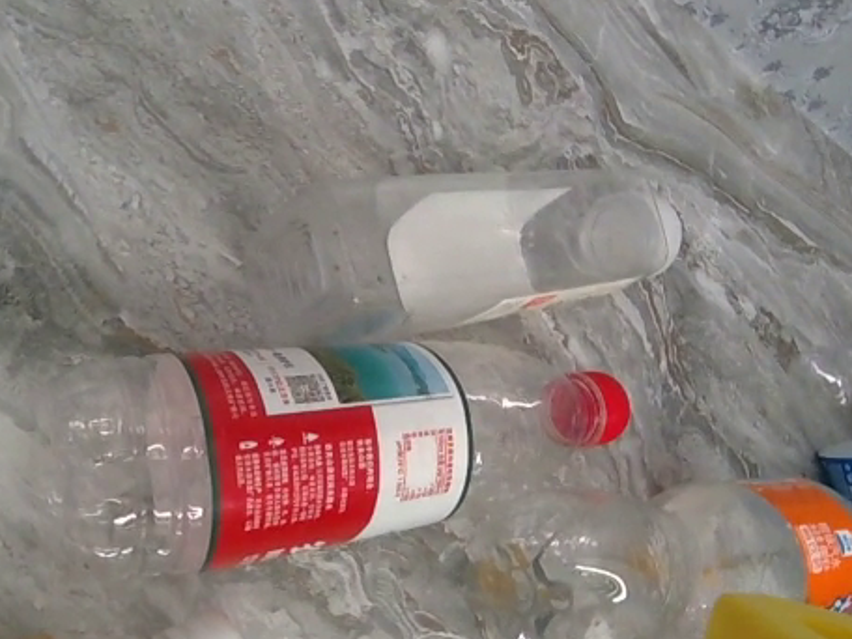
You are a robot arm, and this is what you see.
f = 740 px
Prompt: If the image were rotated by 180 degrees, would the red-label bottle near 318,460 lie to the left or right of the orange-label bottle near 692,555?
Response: right

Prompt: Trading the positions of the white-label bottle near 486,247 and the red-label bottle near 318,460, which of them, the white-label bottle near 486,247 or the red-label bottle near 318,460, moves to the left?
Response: the white-label bottle

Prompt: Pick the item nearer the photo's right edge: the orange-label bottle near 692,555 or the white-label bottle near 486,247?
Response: the orange-label bottle

